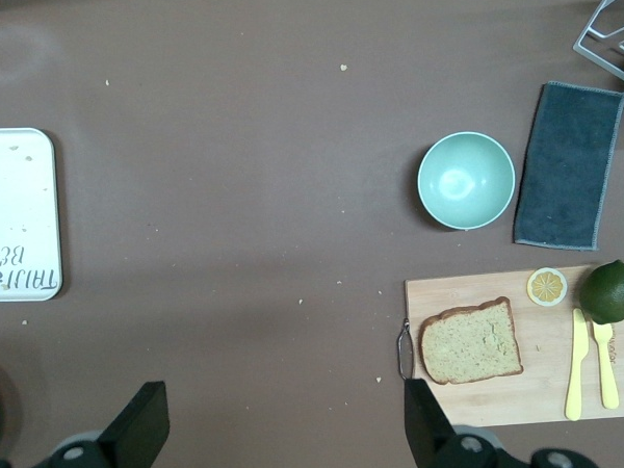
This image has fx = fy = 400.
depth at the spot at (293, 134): 60.8 cm.
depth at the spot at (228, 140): 61.1 cm.
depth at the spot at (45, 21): 60.9 cm.
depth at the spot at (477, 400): 60.8 cm.
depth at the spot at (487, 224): 60.7 cm.
